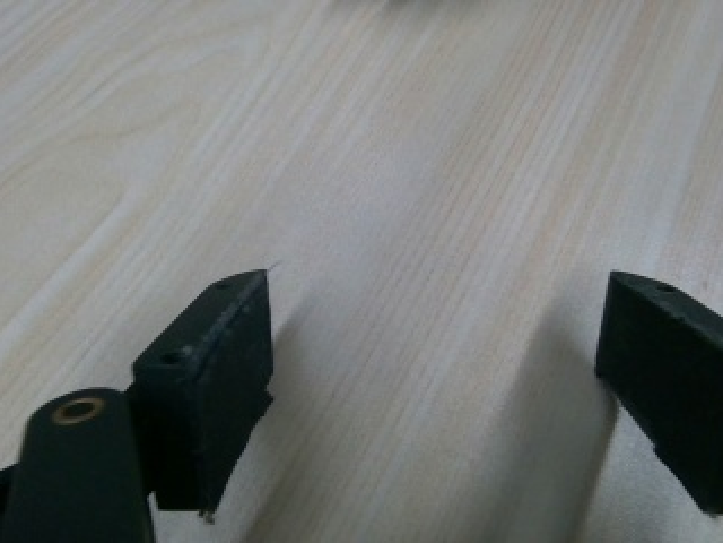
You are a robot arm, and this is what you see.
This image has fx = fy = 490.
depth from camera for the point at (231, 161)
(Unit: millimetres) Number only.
130
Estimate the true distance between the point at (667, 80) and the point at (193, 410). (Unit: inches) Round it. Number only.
6
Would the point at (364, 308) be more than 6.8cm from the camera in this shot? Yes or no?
Yes.
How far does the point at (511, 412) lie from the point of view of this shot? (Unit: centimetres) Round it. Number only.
10
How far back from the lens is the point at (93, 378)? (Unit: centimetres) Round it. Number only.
11
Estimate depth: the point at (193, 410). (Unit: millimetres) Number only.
63
